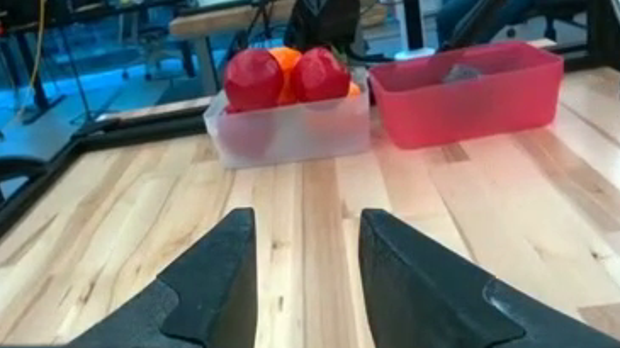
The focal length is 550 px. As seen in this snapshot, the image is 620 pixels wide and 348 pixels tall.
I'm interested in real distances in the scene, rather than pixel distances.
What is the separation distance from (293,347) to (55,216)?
1.195ft

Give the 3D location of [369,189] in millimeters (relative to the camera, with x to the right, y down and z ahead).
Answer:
(54, 14, 528)

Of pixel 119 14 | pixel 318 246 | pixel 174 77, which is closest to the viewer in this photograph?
pixel 318 246

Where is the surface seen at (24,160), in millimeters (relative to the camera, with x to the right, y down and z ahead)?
(-357, -16, 656)

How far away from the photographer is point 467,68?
0.631 m

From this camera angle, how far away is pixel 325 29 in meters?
0.683

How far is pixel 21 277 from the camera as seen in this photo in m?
0.474

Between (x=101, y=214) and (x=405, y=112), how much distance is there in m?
0.336

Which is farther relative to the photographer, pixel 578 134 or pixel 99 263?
pixel 578 134

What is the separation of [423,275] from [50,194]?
65.9 cm

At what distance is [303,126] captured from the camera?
59.0 centimetres

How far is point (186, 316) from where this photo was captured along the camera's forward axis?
0.065m

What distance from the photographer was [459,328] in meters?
0.067

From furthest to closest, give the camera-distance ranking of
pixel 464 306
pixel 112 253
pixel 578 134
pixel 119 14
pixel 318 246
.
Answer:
1. pixel 119 14
2. pixel 578 134
3. pixel 112 253
4. pixel 318 246
5. pixel 464 306

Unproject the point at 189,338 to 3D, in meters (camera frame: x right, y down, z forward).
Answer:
(-0.013, 0.018, 0.060)

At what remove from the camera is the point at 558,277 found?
0.375 m

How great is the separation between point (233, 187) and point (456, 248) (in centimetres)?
24.9

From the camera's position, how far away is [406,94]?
567 mm

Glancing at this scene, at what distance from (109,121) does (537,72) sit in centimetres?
59.4

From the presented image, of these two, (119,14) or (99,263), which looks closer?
(99,263)

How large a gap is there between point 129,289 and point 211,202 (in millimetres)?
144

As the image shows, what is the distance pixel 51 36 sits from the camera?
11.581 feet

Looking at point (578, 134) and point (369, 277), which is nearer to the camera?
point (369, 277)
